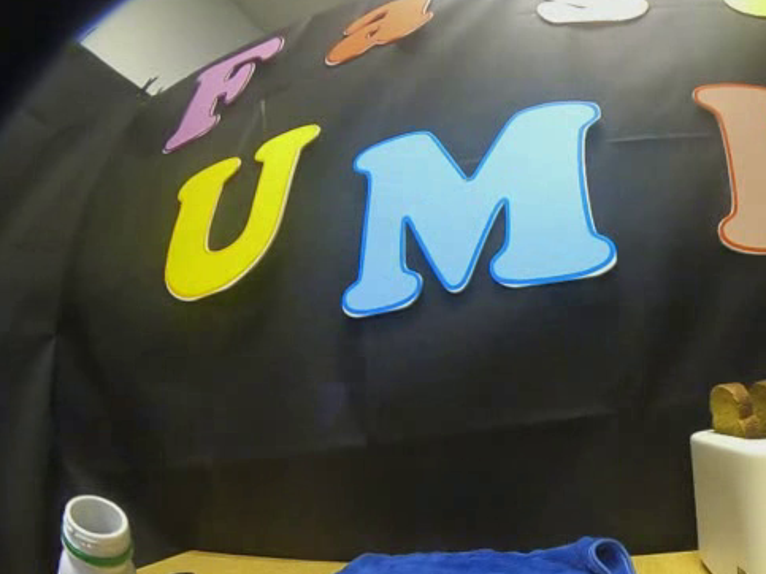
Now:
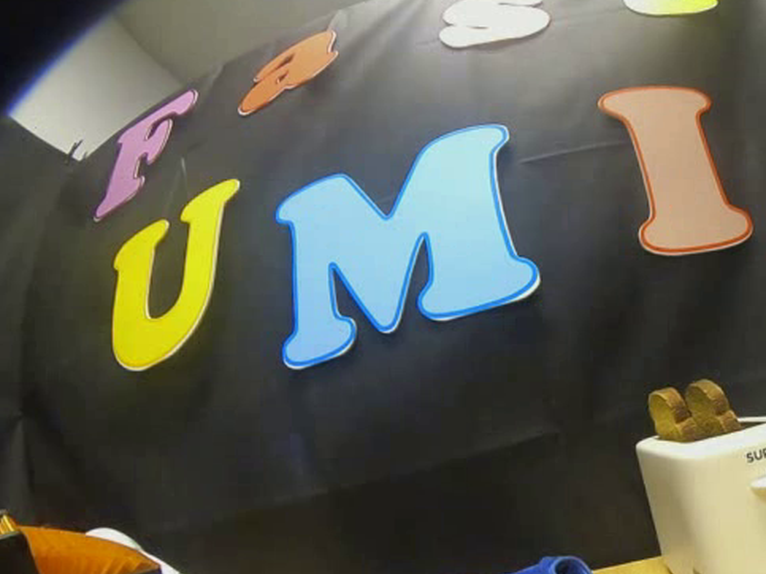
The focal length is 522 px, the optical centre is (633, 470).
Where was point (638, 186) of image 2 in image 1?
[722, 180]
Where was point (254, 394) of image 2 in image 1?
[306, 337]
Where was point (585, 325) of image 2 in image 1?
[653, 311]
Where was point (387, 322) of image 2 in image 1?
[455, 282]
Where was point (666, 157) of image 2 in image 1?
[753, 156]
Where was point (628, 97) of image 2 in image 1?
[722, 92]
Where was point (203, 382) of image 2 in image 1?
[254, 320]
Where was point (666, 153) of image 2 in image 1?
[753, 151]
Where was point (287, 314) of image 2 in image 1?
[353, 262]
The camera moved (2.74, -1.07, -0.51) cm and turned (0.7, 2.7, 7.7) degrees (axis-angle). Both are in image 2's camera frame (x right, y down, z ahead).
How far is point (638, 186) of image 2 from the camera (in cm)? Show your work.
In image 1: (722, 180)
Lens distortion: too large to triangulate
Estimated depth: about 58.9 cm
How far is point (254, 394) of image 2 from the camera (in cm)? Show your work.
In image 1: (306, 337)
Lens distortion: too large to triangulate
Estimated depth: about 58.0 cm
